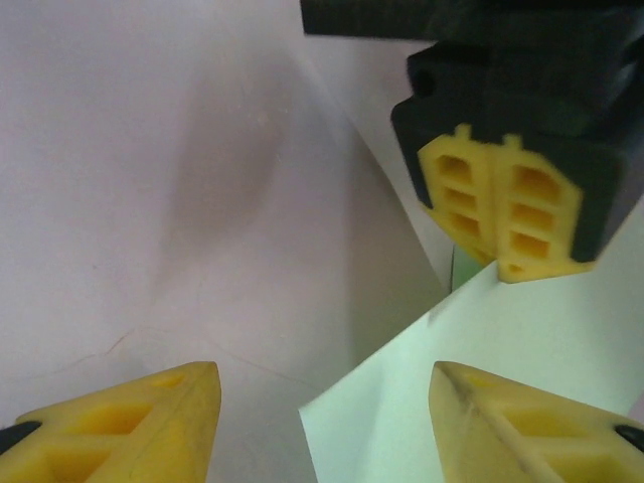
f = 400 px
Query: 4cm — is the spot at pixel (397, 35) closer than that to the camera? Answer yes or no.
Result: no
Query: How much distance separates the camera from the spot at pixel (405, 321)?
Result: 0.140m
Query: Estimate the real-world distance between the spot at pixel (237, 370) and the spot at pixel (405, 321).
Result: 0.060m
